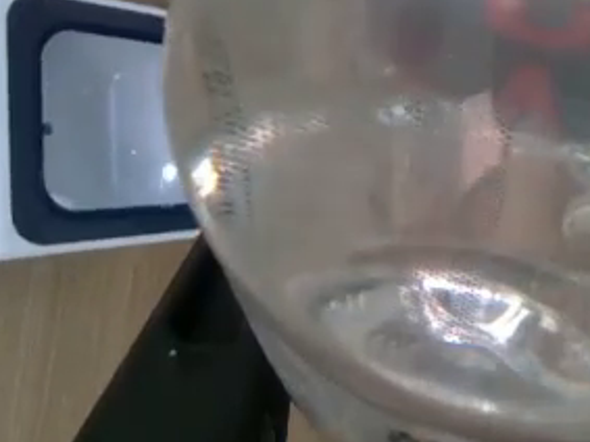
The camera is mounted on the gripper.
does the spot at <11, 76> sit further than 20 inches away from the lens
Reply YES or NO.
NO
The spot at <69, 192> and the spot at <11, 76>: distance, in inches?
1.9 inches
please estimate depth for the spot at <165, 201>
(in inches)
11.9 inches
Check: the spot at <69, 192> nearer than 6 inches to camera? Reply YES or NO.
NO
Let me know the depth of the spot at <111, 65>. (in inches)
11.2 inches
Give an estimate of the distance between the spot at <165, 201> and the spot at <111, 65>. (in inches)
2.4 inches
